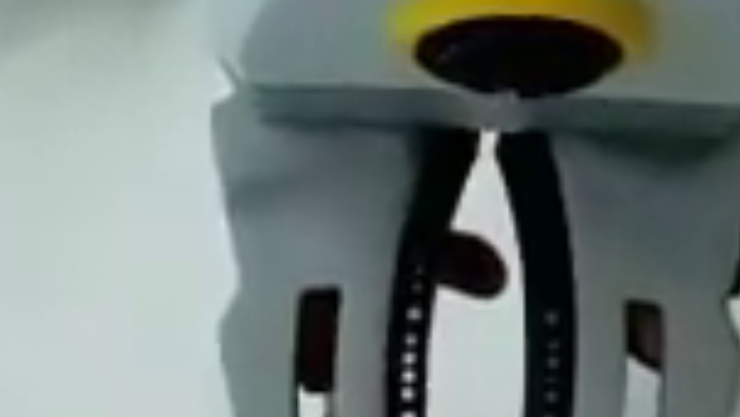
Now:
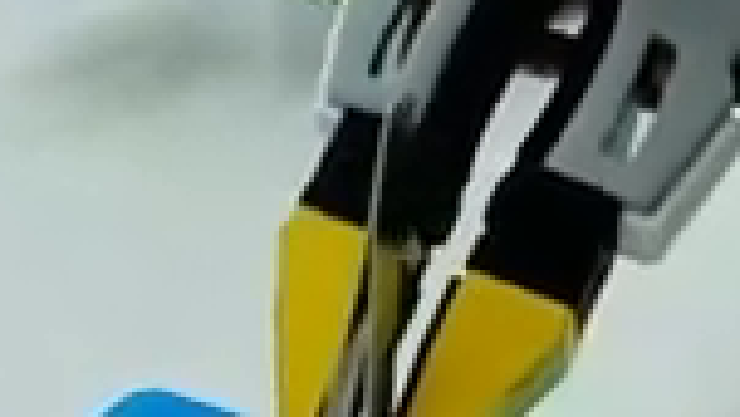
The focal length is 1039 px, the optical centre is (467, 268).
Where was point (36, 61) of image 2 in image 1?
out of view
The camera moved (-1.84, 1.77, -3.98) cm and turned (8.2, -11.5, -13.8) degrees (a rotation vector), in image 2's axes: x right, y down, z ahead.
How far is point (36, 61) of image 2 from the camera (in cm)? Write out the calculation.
Match in image 1: out of view, so can't triangulate
Depth ≈ 77.4 cm
